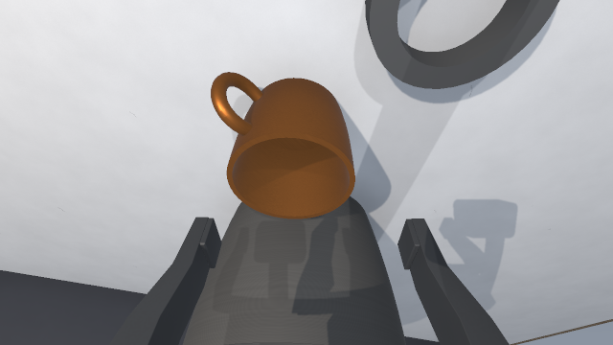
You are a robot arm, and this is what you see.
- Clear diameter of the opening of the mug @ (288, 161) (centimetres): 8.5
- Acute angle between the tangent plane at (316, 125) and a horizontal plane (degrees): 89
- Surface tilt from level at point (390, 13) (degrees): 0
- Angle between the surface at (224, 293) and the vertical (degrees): 4
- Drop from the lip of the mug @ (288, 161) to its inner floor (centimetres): 7.6
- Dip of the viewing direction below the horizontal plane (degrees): 43
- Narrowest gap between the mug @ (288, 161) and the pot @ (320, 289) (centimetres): 2.9
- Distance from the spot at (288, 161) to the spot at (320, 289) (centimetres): 12.0
